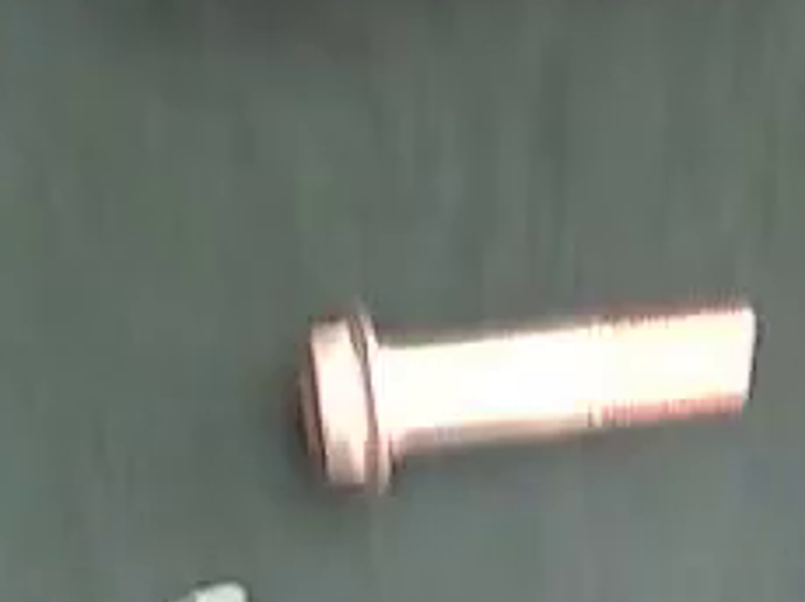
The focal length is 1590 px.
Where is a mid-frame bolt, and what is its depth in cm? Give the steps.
Position in the image: (530, 386)
Edges: (302, 406), (749, 387)
Size in pixels = √((749 − 302)² + (406 − 387)²) = 447 px
Physical size ≈ 6.9 cm
Distance = focal length × physical size ÷ size in pixels = 1590 × 6.9 ÷ 447 = 24.5 cm
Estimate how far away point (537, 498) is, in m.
0.243
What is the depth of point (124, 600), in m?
0.234
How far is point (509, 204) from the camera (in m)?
0.230
